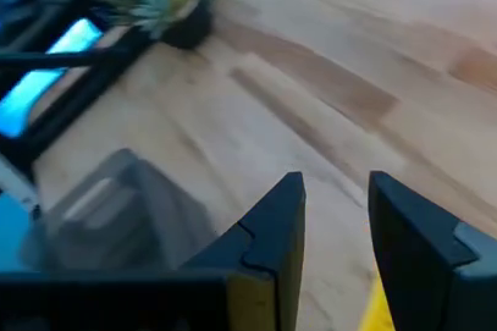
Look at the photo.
Please find the distance between the yellow strip at 374,309 and the gripper's fingertips. Use cm. -> About 13.7 centimeters
